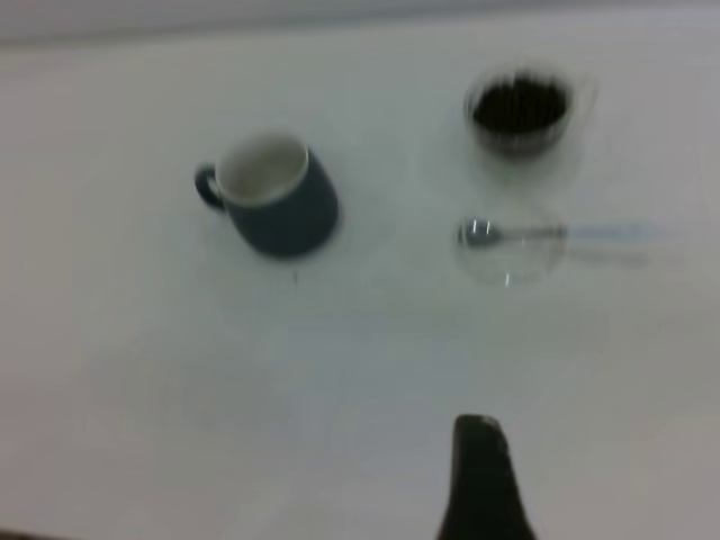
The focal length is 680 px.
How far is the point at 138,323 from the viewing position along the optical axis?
61.4cm

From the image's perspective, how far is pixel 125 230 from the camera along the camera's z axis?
26.63 inches

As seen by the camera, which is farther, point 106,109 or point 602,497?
point 106,109

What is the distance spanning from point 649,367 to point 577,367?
0.05 meters

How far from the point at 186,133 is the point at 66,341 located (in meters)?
0.25

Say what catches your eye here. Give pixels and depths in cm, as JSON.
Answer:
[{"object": "blue spoon", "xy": [540, 234], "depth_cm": 56.3}]

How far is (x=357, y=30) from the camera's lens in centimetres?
75.0

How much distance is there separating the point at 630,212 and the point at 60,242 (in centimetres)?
53.3

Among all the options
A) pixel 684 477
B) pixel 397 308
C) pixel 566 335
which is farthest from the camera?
pixel 397 308

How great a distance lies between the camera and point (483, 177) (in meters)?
0.61

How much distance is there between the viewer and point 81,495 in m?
0.54

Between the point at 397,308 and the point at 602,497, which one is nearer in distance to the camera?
the point at 602,497

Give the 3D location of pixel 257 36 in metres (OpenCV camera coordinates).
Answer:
(-0.110, -0.274, 0.787)

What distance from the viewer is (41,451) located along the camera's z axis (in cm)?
57.2

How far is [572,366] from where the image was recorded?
50.0 centimetres

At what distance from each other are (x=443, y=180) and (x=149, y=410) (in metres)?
0.32

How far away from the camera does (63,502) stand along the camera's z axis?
54.4 cm

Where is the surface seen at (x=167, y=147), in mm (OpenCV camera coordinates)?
(-196, -135, 724)
